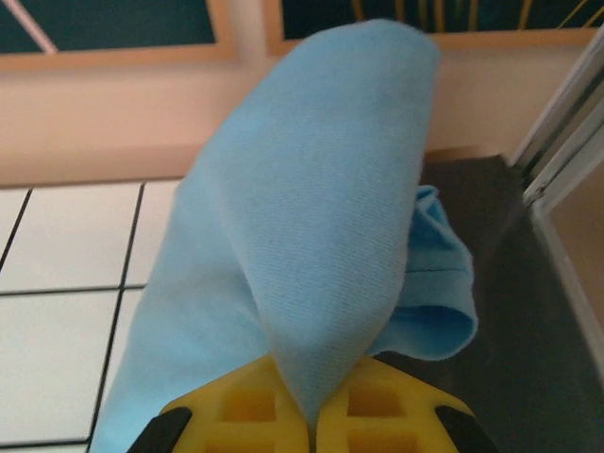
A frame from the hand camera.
Say the depth of point 540,105.
1: 17.7 cm
2: 82.8 cm
3: 29.6 cm
4: 49.5 cm
-> 3
Now determine: point 79,147 or point 549,362, which is farther from the camera?
1: point 549,362
2: point 79,147
-> 2
Could you check if point 587,186 is closer to the camera than 15 cm?
1: Yes
2: No
-> 2
Given point 542,88 and point 533,318, return the one farther from the camera.
1: point 542,88
2: point 533,318
-> 1
Could you work out the distance between point 533,318 and point 540,105?
1: 17.8 cm
2: 11.1 cm
-> 1
how far is it point 79,147 to point 587,186
1: 88.6 cm
2: 190.0 cm
3: 41.4 cm
-> 3
how far is it point 542,88 to point 549,362
1: 14.5 cm
2: 20.3 cm
-> 2
